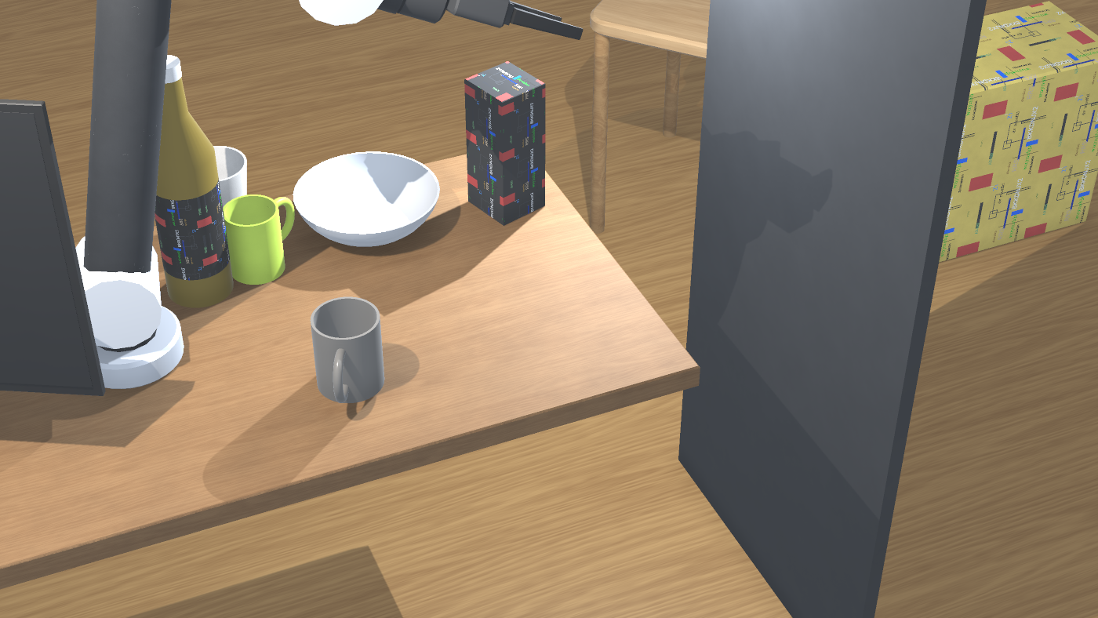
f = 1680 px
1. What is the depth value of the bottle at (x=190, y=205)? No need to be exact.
1.9m.
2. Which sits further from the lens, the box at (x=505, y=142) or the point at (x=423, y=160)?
The point at (x=423, y=160).
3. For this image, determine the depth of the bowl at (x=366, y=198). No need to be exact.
2.1m.
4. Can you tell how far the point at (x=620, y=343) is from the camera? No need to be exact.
1.9m.
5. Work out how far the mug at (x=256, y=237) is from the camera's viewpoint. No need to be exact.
1.9m.
